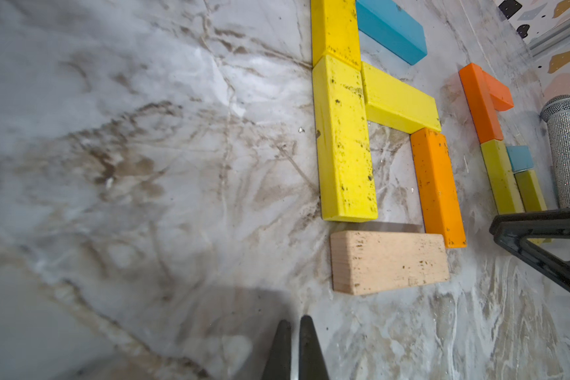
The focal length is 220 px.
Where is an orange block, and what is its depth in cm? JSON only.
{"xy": [433, 166], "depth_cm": 16.7}
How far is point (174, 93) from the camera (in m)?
0.095
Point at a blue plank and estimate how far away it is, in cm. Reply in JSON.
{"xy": [519, 153], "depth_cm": 28.4}
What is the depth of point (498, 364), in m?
0.185
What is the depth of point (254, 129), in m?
0.111
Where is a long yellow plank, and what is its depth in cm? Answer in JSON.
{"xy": [345, 165], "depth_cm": 11.8}
